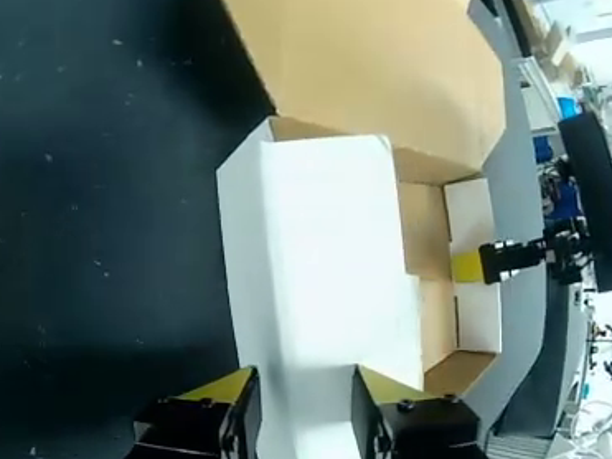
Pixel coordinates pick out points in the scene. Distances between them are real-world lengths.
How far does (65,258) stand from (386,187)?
0.113 m

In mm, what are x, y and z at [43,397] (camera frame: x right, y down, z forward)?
(-89, 55, 82)

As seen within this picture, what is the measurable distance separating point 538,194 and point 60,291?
0.697 m

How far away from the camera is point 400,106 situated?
0.149 m

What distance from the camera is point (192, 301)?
12.5 centimetres

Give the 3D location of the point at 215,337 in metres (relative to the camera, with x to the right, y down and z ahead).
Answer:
(-0.036, 0.042, 0.129)

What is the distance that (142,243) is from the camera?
0.114m

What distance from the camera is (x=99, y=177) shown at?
10.5 centimetres

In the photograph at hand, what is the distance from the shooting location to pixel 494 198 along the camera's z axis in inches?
13.70

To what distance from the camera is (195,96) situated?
5.20 inches

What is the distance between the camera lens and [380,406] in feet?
0.254

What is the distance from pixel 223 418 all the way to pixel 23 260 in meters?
0.082

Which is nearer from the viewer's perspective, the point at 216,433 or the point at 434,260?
the point at 216,433

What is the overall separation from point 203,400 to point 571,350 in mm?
1382

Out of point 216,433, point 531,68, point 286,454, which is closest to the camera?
point 216,433

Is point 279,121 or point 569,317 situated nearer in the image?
point 279,121

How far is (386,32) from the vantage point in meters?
0.134

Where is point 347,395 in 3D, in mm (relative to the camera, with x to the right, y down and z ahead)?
(14, 56, 108)

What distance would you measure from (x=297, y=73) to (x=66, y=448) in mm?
157

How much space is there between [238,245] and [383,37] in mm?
108

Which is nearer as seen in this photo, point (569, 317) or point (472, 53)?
point (472, 53)

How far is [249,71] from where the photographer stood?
15.1 cm

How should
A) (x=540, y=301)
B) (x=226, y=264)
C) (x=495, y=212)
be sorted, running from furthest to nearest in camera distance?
(x=540, y=301) → (x=495, y=212) → (x=226, y=264)
